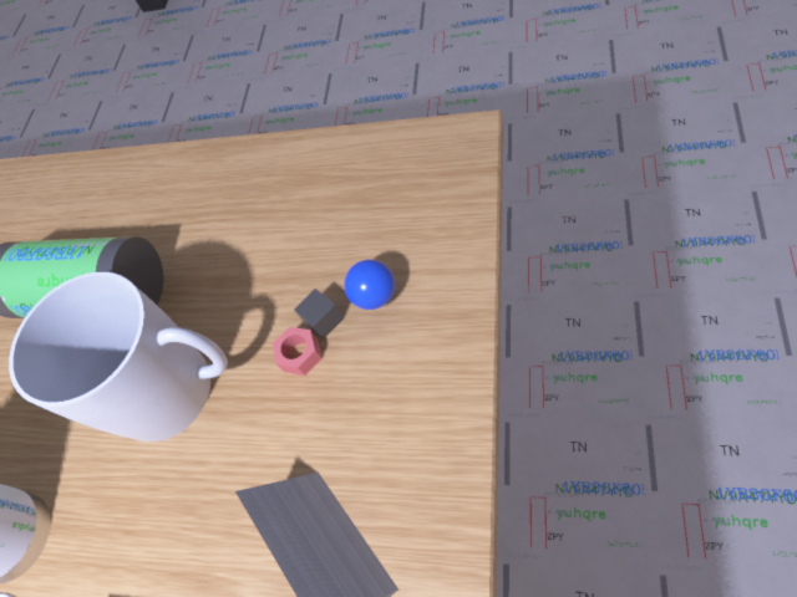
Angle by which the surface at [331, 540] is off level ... 57°
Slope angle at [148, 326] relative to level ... 89°
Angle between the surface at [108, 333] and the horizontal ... 85°
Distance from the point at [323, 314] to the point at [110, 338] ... 17 centimetres
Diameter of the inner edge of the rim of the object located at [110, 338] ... 9 centimetres
